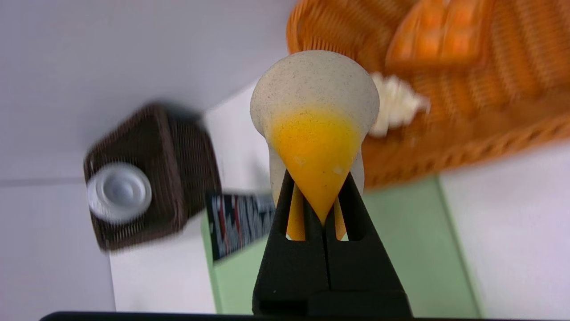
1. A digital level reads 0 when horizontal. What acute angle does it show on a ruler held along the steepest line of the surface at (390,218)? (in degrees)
1 degree
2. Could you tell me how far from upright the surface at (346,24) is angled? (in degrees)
16 degrees
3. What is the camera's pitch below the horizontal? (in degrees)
53 degrees
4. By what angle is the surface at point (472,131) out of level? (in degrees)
67 degrees
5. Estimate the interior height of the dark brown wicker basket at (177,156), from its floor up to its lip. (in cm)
9.4 centimetres
